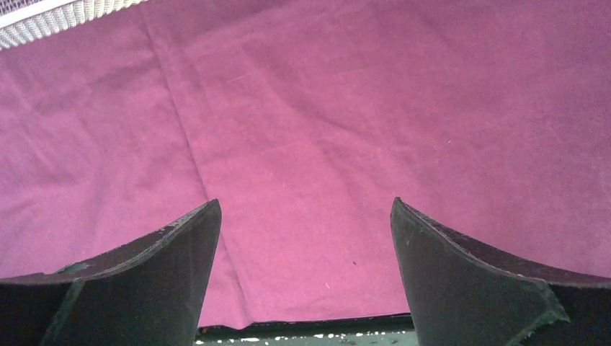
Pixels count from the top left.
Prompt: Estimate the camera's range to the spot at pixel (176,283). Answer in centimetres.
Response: 9.9 centimetres.

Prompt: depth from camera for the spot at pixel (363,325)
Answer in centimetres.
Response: 35.0 centimetres.

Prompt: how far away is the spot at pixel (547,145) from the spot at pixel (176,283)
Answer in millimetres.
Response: 290 millimetres.

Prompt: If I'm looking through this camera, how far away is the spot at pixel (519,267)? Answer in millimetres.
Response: 74 millimetres.

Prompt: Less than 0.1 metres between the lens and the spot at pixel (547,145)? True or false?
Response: False.

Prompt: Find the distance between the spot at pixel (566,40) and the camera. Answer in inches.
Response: 8.9 inches.

